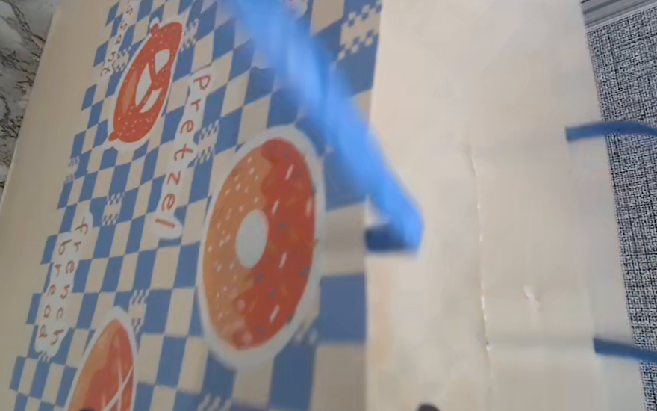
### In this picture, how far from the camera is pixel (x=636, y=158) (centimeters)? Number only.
85.0

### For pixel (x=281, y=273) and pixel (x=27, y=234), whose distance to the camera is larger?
pixel (x=27, y=234)

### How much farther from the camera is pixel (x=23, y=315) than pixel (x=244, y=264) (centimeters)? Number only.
9.7

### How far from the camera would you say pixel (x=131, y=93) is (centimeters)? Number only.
16.8

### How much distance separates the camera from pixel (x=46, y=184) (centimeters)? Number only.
22.0

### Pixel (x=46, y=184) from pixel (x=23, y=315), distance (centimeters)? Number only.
5.8

